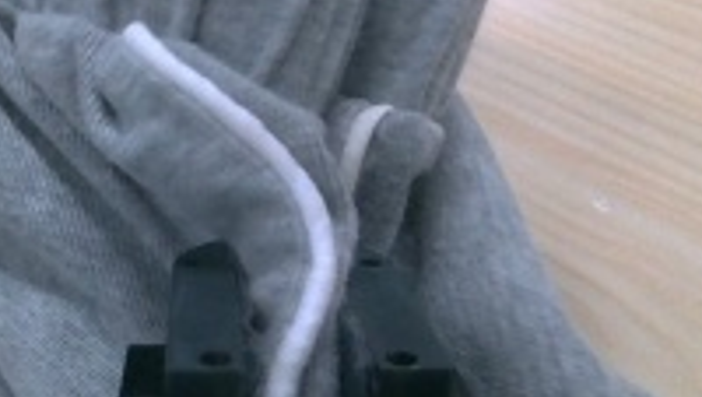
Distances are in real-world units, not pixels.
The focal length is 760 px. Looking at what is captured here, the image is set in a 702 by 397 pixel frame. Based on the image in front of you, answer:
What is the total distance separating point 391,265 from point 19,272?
5.4 centimetres

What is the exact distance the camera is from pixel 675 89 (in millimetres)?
183

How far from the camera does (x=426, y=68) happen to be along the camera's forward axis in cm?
12.1

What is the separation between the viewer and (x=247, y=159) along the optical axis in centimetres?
9.8

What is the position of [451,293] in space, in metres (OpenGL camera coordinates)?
(0.013, -0.013, -0.104)

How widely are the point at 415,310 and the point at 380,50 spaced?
0.048 metres

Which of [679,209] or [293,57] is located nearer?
[293,57]

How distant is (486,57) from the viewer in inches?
7.34

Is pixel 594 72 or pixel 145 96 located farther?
pixel 594 72

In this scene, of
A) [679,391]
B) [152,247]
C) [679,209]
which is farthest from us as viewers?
[679,209]

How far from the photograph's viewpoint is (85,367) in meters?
0.094

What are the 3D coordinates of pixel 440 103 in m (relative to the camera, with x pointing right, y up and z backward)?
(0.013, 0.015, -0.126)

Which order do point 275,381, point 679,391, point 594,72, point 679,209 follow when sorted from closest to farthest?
point 275,381
point 679,391
point 679,209
point 594,72

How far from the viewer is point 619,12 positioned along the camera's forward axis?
0.201m

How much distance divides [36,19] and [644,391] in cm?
11.2

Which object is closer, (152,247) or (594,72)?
(152,247)

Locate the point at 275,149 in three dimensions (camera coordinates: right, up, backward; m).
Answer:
(-0.010, 0.006, -0.098)

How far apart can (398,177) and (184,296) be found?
0.042 m

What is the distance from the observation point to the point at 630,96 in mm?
181

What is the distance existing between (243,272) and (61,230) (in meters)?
0.028

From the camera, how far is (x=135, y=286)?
10.1cm

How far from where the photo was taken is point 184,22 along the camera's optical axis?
0.110m

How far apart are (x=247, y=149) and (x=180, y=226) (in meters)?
0.016
